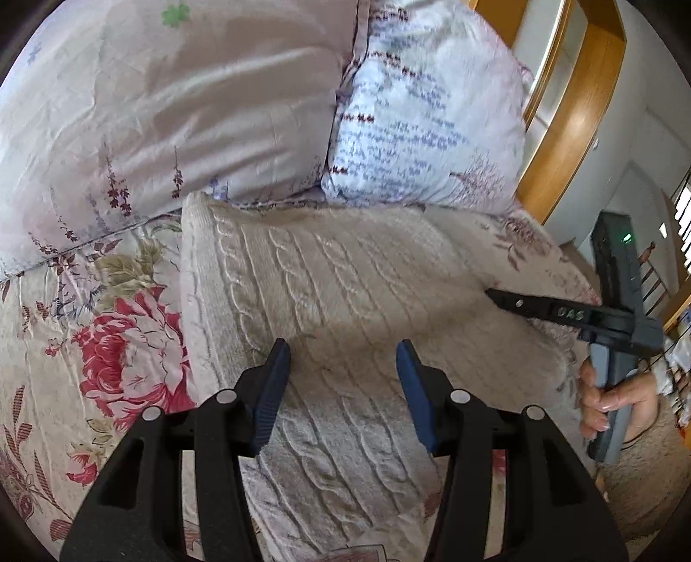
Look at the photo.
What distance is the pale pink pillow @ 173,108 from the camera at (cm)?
13 cm

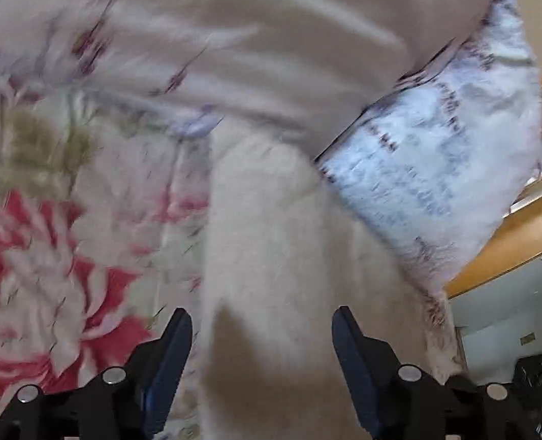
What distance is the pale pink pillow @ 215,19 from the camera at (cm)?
14 cm

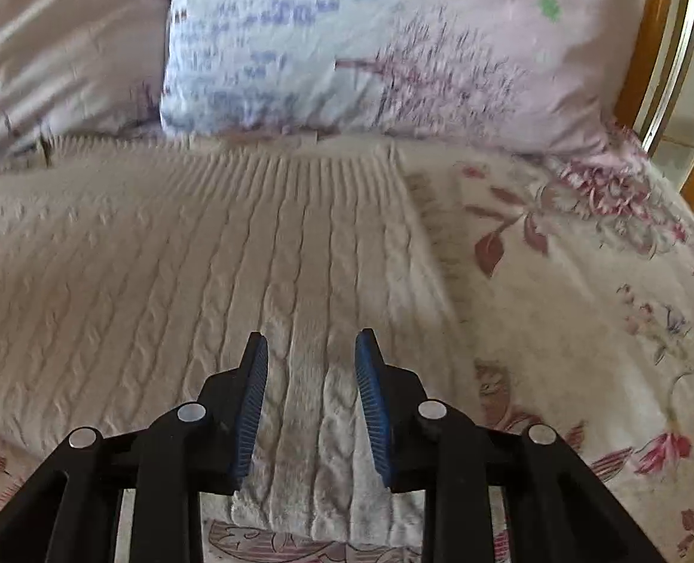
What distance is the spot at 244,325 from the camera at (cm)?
15 cm

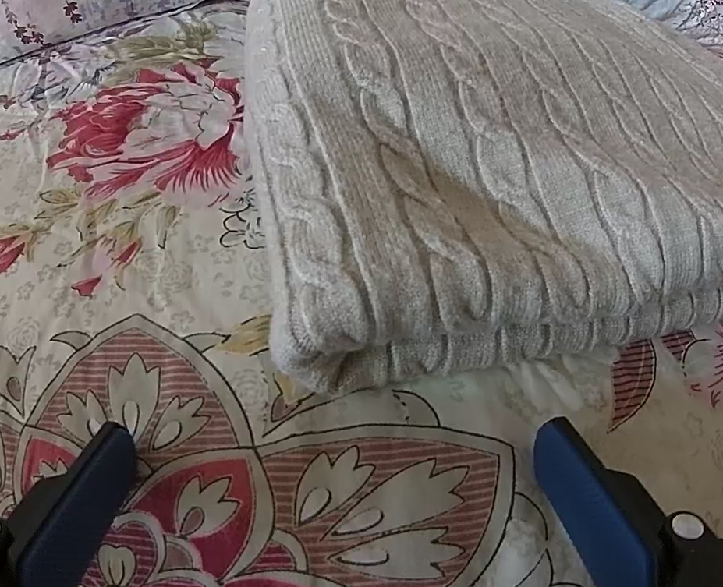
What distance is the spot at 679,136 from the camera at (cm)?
13 cm

